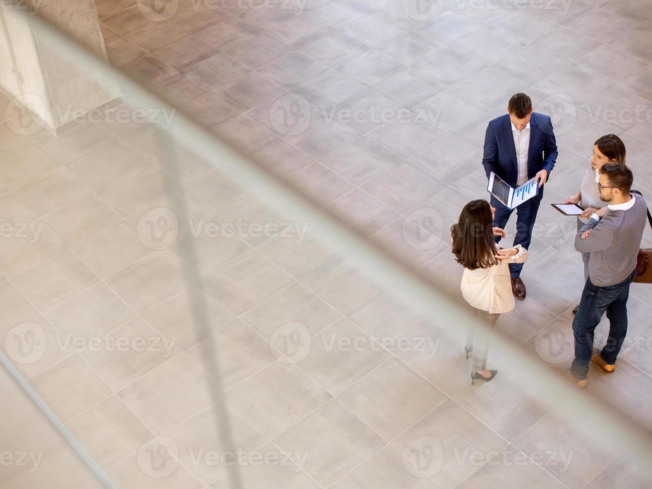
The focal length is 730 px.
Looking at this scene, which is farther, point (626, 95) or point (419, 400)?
point (626, 95)

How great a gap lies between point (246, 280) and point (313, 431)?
2.95 ft

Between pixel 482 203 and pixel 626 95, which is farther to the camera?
pixel 626 95

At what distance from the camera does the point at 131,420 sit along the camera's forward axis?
1.81 metres

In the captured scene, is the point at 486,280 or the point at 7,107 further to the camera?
the point at 486,280

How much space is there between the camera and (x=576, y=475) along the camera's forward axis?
1824mm

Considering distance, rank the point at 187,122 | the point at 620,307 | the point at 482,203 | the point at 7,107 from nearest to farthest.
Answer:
the point at 187,122
the point at 7,107
the point at 482,203
the point at 620,307

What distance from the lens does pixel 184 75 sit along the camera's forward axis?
23.1 feet

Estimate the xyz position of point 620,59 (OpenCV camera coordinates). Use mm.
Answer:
(2847, -1793, 7102)

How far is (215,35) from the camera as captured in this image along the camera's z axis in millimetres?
7654

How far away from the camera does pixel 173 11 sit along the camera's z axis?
8067mm

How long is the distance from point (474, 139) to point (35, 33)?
5030mm

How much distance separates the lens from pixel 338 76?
6.98m

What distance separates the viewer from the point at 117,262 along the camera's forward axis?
1.29 metres

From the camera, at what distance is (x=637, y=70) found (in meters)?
6.96

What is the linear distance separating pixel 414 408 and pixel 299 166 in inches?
169

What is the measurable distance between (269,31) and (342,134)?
6.69 ft

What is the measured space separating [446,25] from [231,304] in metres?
6.99

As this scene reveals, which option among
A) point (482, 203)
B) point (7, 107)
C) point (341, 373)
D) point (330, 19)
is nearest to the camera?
point (7, 107)

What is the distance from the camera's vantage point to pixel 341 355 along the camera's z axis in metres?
1.63

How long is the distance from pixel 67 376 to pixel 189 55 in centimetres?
608

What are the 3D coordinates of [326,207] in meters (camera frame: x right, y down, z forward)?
(0.00, -0.05, 1.05)

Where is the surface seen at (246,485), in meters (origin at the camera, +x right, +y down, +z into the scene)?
(-0.17, 0.51, 1.54)
